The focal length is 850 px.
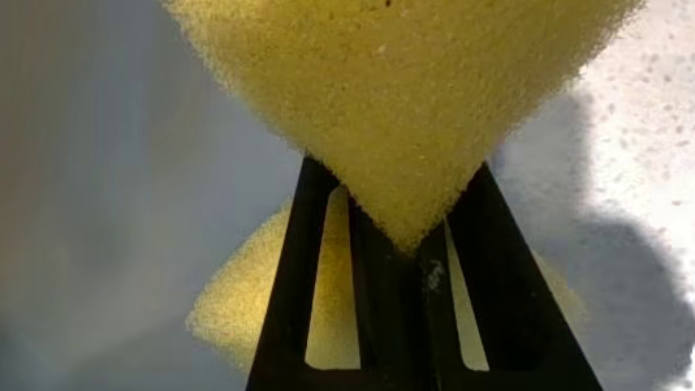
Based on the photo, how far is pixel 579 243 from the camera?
1.264ft

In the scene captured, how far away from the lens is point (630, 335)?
14.89 inches

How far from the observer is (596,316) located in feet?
1.253

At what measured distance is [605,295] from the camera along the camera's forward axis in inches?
15.03

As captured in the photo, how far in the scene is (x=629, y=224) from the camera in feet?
1.250

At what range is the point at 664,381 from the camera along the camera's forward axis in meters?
0.373

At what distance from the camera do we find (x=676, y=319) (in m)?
0.374
